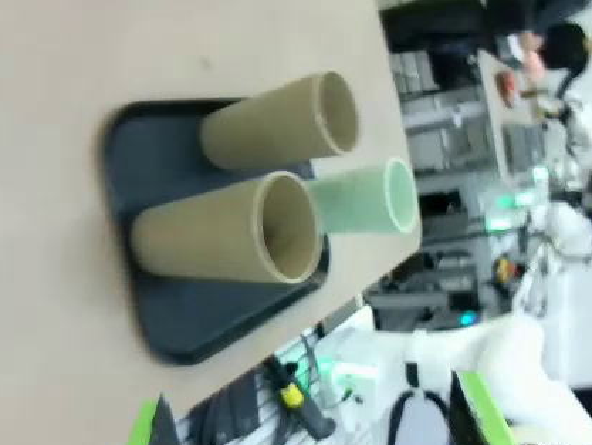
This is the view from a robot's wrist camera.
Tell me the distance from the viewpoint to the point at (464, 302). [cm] In this image, the depth of the point at (464, 302) is roughly 237.8 centimeters.
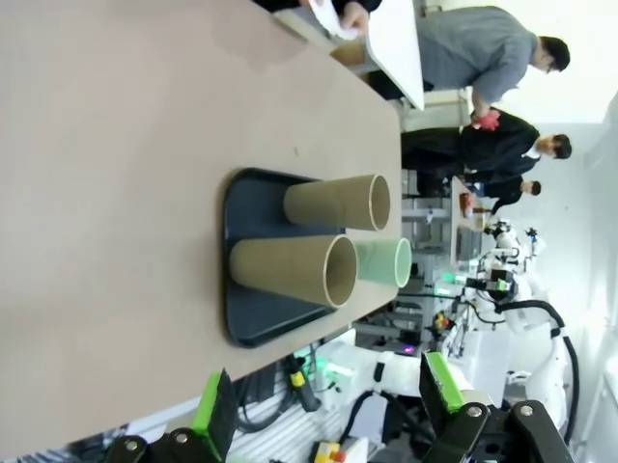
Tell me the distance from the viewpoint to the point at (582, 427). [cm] In this image, the depth of the point at (582, 427) is roughly 272.6 centimeters.
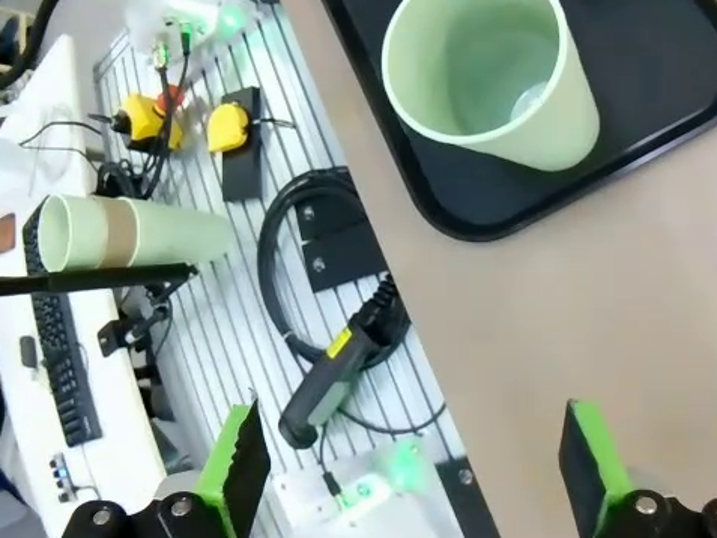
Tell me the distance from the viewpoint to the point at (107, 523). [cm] In this image, the depth of the point at (107, 523) is roughly 9.2 centimeters.
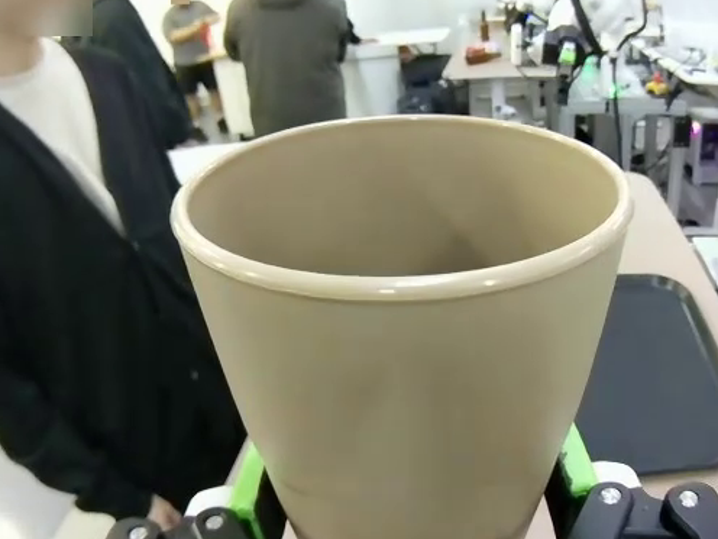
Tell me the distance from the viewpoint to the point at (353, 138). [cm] In this image, the depth of the point at (353, 138) is roughly 11.6 centimeters.
